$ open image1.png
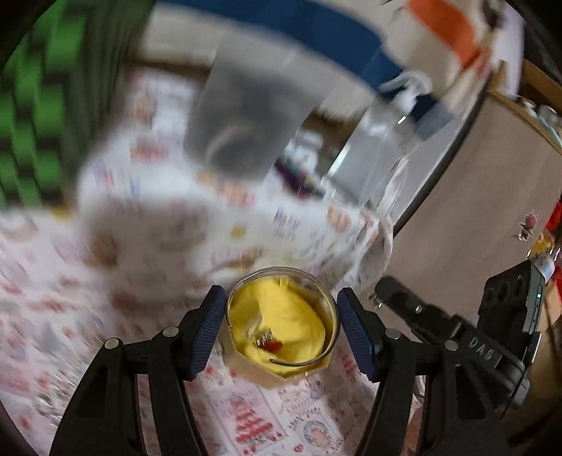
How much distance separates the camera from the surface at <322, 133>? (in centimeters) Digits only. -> 29.3
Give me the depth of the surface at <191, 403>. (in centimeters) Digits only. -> 13.3
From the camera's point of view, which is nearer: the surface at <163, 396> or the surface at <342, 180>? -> surface at <163, 396>
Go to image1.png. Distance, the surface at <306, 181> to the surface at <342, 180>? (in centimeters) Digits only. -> 8.9
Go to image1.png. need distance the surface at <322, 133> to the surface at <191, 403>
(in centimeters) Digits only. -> 36.7
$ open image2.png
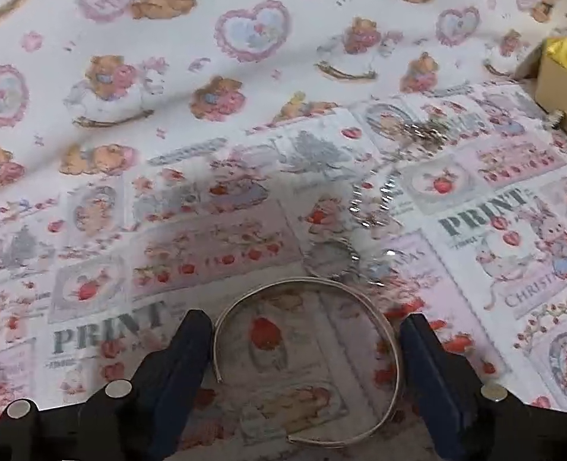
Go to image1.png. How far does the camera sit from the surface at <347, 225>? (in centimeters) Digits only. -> 23.9
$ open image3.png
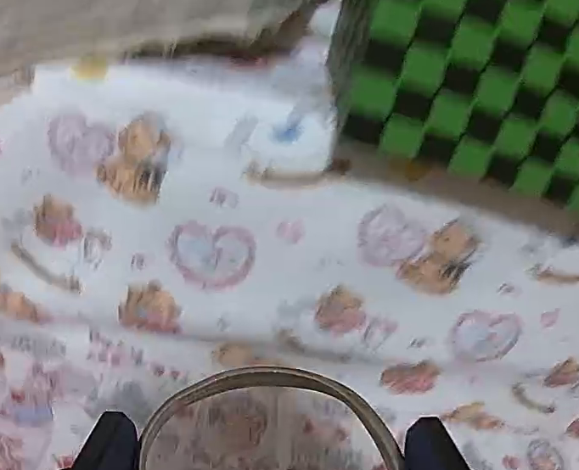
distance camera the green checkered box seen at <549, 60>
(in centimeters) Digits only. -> 15.6
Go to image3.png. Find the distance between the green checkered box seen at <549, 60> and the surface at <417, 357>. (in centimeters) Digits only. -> 15.0
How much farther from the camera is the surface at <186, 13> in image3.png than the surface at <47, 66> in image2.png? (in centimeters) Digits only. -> 7.2
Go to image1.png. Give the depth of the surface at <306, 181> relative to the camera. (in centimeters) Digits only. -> 21.3
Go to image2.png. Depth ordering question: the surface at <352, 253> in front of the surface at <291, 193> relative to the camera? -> yep
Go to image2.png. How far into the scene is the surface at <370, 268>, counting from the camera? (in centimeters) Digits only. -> 14.3
